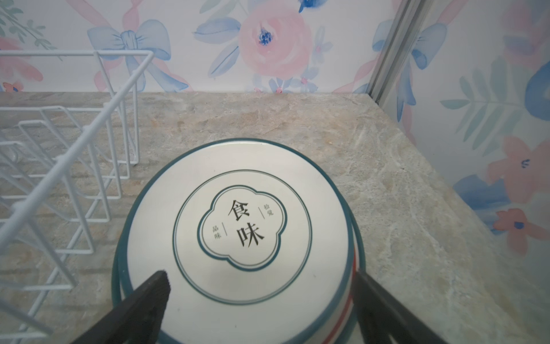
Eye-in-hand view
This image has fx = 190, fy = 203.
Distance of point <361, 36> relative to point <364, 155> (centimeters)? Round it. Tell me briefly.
Point <364, 155> and point <361, 36> are 25 cm apart.
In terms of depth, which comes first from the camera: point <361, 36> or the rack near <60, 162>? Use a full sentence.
Depth-wise, of point <361, 36> and the rack near <60, 162>, the nearer is the rack near <60, 162>.
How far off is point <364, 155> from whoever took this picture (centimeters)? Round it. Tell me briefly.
The range from the camera to point <364, 155> is 28 cm.
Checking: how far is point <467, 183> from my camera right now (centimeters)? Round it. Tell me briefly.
The camera sees point <467, 183> at a depth of 28 cm.
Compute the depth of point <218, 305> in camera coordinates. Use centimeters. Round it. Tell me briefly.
Point <218, 305> has a depth from the camera of 13 cm.
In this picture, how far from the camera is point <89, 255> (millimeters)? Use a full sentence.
Relative to the camera, point <89, 255> sits at a depth of 175 mm.
